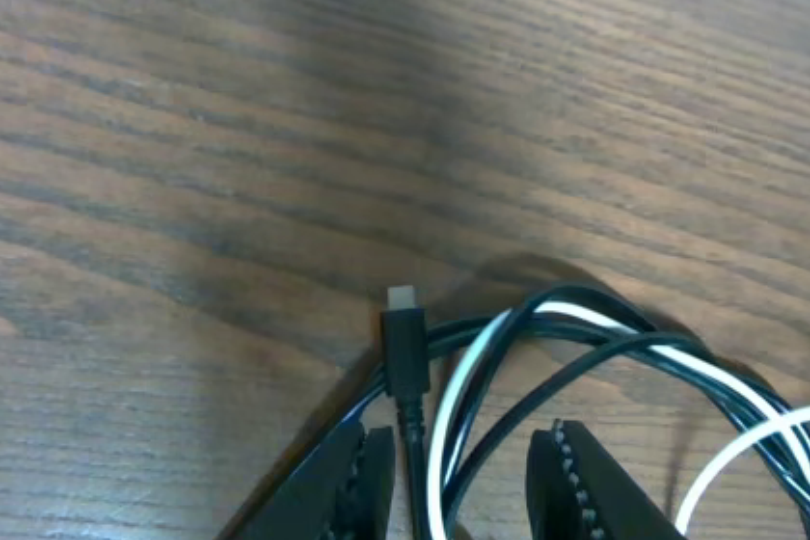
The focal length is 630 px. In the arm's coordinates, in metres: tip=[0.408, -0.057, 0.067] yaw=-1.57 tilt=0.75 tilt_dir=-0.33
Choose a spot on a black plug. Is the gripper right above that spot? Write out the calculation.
Black plug: at (405, 342)
Where the gripper would land: (375, 429)
Offset right in the image ≈ 0.006 m
Offset up in the image ≈ 0.023 m
Image right, in the arm's axes = (cos(yaw), sin(yaw)) = (cos(-1.57), sin(-1.57)) = (0.001, -1.000)
Image up, in the arm's axes = (-sin(yaw), cos(yaw)) = (1.000, 0.001)
Move = offset right × image right + offset up × image up = 0.006 × (0.001, -1.000) + 0.023 × (1.000, 0.001) = (0.023, -0.006) m
Target = tip + move = (0.408, -0.057) + (0.023, -0.006) = (0.431, -0.063) m
Distance to move = √(0.023² + (-0.006)²) = 0.024 m
Lined up (within 0.02 m)? 0.024 ≥ 0.02, so no
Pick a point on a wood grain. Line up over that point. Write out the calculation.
Wood grain: at (230, 107)
Where the gripper would land: (375, 429)
Offset right in the image ≈ -0.044 m
Offset up in the image ≈ 0.086 m
Image right, in the arm's axes = (cos(yaw), sin(yaw)) = (cos(-1.57), sin(-1.57)) = (0.001, -1.000)
Image up, in the arm's axes = (-sin(yaw), cos(yaw)) = (1.000, 0.001)
Move = offset right × image right + offset up × image up = -0.044 × (0.001, -1.000) + 0.086 × (1.000, 0.001) = (0.086, 0.044) m
Target = tip + move = (0.408, -0.057) + (0.086, 0.044) = (0.494, -0.013) m
Distance to move = √(0.086² + 0.044²) = 0.097 m
Lined up already (within 0.02 m)? 0.097 ≥ 0.02, so no
